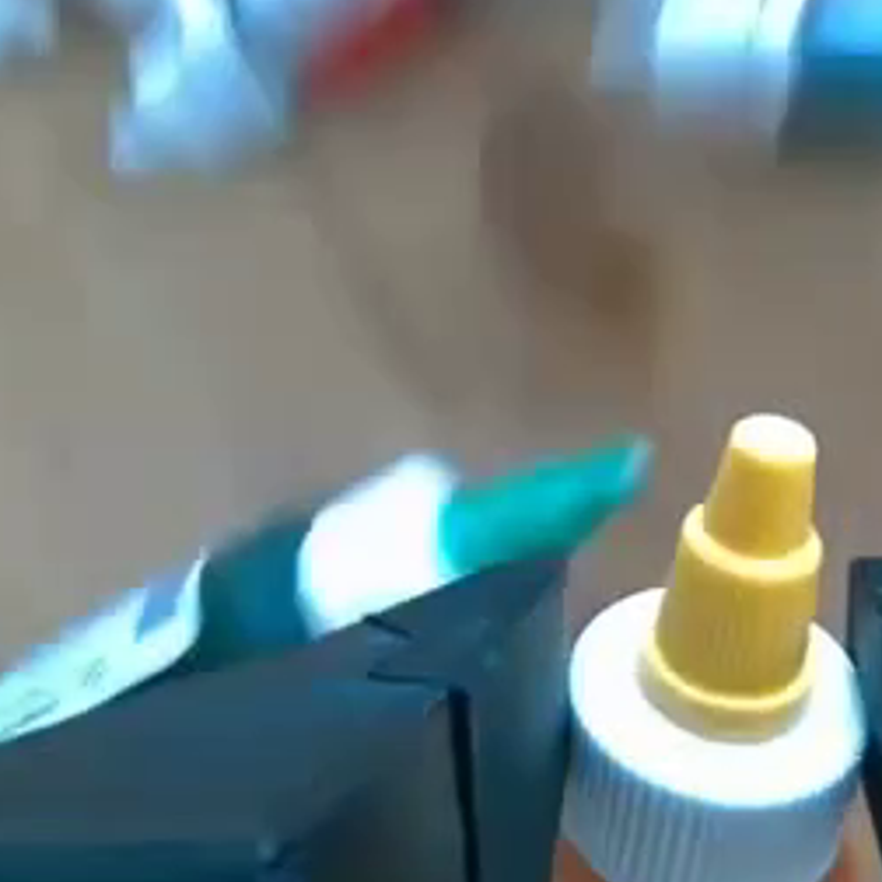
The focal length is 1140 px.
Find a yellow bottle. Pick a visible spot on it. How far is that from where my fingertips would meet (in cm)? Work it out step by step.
Where the fingertips would meet: at (724, 603), depth ≈ 10.9 cm
Yellow bottle: at (705, 873), depth ≈ 9.0 cm
Ahead = object depth - fingertip depth = 9.0 - 10.9 = -1.9 cm
Right of the fingertips ≈ -0.3 cm
Down from the fingertips ≈ 1.8 cm
Total distance = √(ahead² + right² + down²) = √((-1.9)² + (-0.3)² + 1.8²) = 2.6 cm
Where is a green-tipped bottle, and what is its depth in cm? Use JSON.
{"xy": [407, 530], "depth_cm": 13.5}
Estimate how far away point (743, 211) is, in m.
0.153
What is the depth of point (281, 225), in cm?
16.2
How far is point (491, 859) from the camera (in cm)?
6.7
